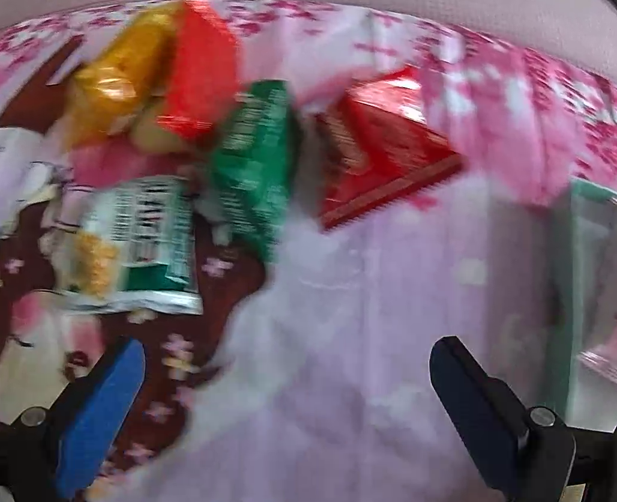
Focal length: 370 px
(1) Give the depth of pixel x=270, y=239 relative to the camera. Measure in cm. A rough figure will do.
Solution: 17 cm
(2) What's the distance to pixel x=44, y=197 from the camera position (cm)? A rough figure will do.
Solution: 18 cm
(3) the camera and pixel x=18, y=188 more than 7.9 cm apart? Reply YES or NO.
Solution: YES
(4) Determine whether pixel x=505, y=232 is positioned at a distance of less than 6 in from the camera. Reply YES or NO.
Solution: NO
